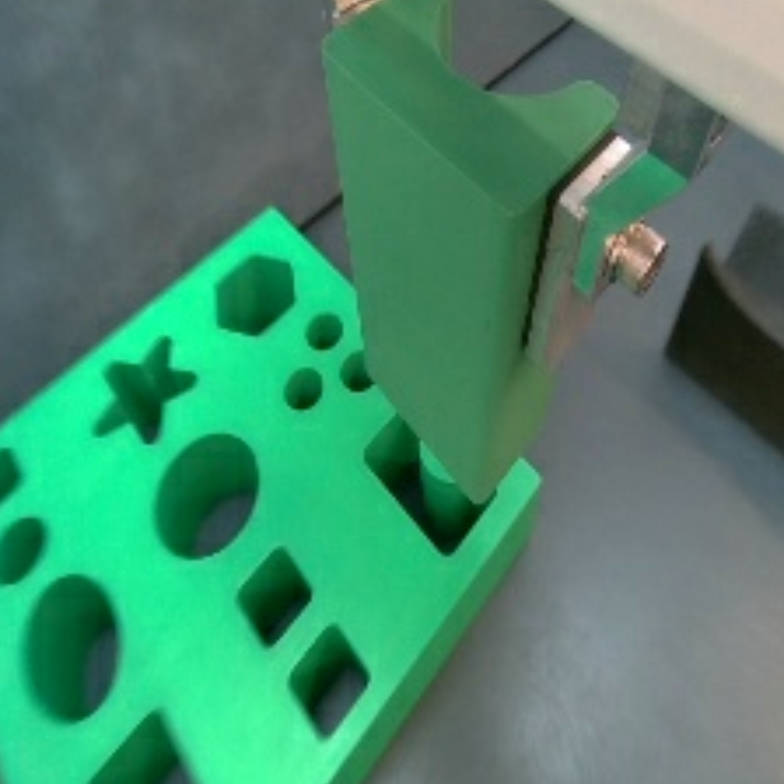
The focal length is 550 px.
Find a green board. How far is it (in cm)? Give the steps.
Position in the image: (218, 558)
Edges: (38, 399), (381, 749)
Apparent size = √((381 - 38)² + (749 - 399)²) = 490 px
Real size ≈ 23.6 cm
Distance from the camera = focal length · real size / apparent size = 550 · 23.6 / 490 = 26.5 cm
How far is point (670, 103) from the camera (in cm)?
9.2
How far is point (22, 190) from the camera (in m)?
0.340
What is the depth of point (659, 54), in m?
0.070
